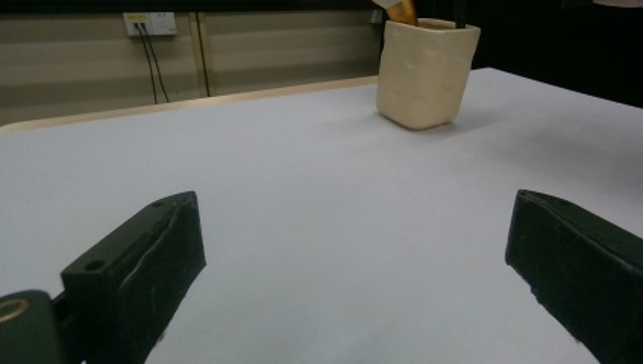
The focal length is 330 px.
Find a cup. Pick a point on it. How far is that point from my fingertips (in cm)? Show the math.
Where the fingertips would meet: at (350, 204), depth ≈ 11.4 cm
Cup: at (429, 49), depth ≈ 32.7 cm
Forward = object depth − fingertip depth = 32.7 − 11.4 = 21.3 cm
Right of the fingertips ≈ 9.8 cm
Down from the fingertips ≈ -14.0 cm
Total distance = √(forward² + right² + down²) = √(21.3² + 9.8² + (-14.0)²) = 27.3 cm
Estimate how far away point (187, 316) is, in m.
0.171
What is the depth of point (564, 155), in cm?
34.5
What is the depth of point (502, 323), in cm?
17.5
